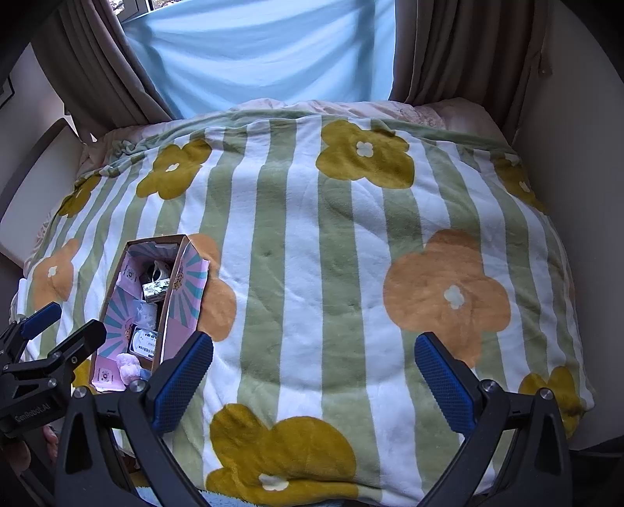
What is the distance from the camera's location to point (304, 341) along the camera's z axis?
36.7 cm

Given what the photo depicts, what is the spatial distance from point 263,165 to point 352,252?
28.8 cm

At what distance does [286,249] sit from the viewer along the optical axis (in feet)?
1.453

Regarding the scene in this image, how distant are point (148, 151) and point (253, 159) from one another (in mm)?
452

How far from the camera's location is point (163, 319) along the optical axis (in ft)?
0.968

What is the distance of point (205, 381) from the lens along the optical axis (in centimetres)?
33.0

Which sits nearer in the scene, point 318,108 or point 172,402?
point 172,402

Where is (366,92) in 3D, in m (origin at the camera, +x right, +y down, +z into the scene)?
(0.222, -0.710, 0.777)

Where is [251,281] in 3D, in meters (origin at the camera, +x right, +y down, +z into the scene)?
(-0.109, 0.030, 0.423)

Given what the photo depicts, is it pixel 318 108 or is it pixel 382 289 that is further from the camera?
pixel 318 108

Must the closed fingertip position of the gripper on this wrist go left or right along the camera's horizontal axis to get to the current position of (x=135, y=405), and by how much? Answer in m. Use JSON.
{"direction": "left", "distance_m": 0.062}

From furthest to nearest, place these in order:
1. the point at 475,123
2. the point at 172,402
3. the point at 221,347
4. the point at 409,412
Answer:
the point at 475,123
the point at 221,347
the point at 409,412
the point at 172,402

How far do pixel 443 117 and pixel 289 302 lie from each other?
28.44 inches

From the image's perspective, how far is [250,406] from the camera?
29.9 cm

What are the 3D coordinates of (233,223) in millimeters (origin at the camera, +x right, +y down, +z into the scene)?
(-165, -86, 476)

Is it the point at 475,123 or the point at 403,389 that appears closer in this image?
the point at 403,389

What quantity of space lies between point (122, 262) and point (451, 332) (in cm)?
61.4

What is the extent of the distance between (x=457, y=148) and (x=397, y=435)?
2.247 ft

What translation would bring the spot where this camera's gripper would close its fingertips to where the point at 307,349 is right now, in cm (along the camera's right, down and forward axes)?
(-0.8, 9.8, 23.1)

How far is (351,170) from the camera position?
0.485 m

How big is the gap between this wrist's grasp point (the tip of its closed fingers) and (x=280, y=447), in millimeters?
247

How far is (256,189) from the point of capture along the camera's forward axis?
19.02 inches

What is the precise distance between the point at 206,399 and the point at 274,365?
13.1cm

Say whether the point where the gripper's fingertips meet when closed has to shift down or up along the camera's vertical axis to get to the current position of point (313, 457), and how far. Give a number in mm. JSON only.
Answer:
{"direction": "down", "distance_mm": 216}

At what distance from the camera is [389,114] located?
22.70 inches

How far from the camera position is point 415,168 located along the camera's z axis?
1.522 feet

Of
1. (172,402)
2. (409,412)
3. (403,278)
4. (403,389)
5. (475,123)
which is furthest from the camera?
(475,123)
